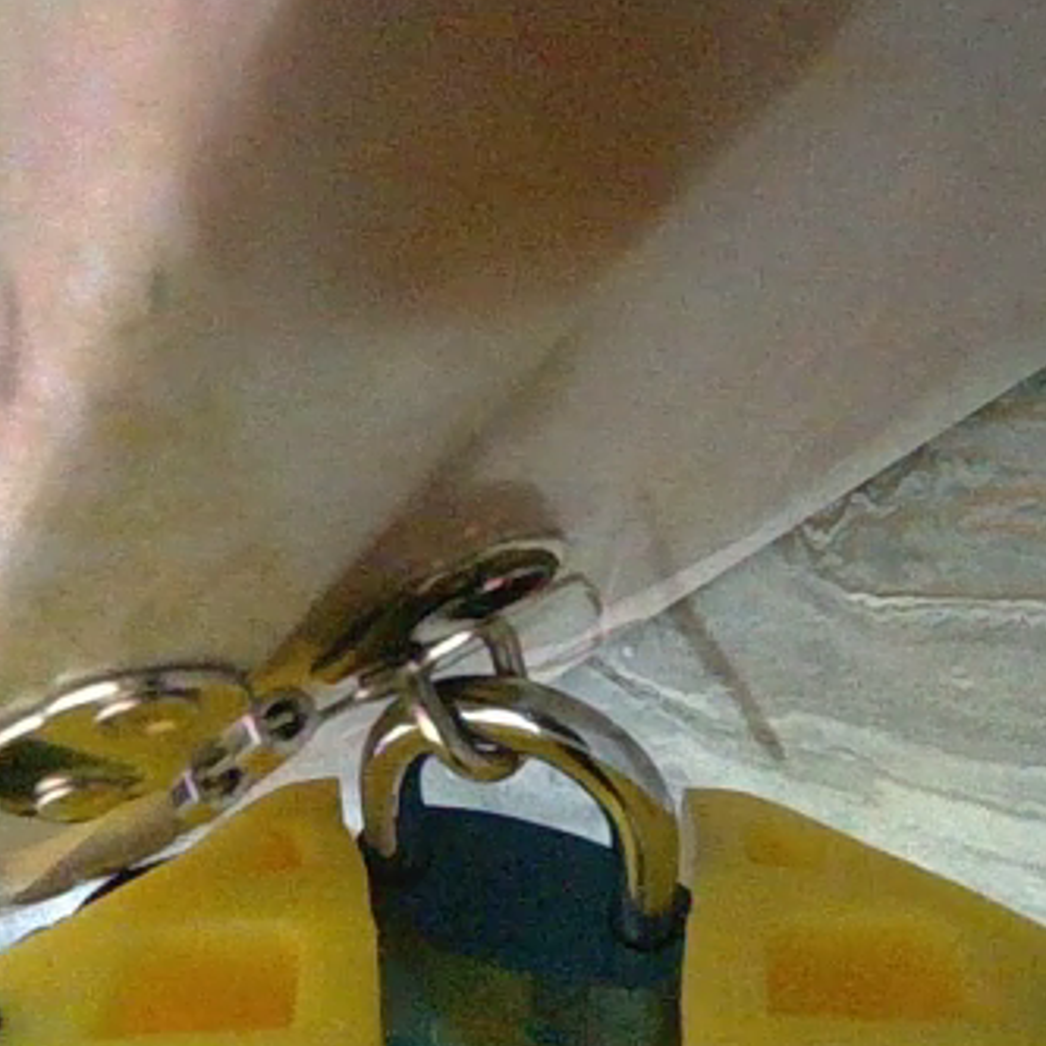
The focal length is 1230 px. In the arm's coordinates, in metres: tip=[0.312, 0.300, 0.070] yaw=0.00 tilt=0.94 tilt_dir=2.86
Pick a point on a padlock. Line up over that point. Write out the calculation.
Padlock: pixel (519, 997)
Where the gripper would land: (530, 867)
Offset right in the picture ≈ 0.008 m
Offset up in the picture ≈ -0.003 m
Picture right, in the arm's axes = (cos(yaw), sin(yaw)) = (cos(0.00), sin(0.00)) = (1.000, 0.000)
Picture up, in the arm's axes = (-sin(yaw), cos(yaw)) = (0.000, 1.000)
Move = offset right · picture right + offset up · picture up = 0.008 · (1.000, 0.000) + (-0.003) · (0.000, 1.000) = (0.008, -0.003) m
Goal = tip + move = (0.312, 0.300) + (0.008, -0.003) = (0.320, 0.297) m
Length of the move = √(0.008² + (-0.003)²) = 0.009 m
Lined up before the move (within 0.02 m)? 0.009 < 0.02, so yes
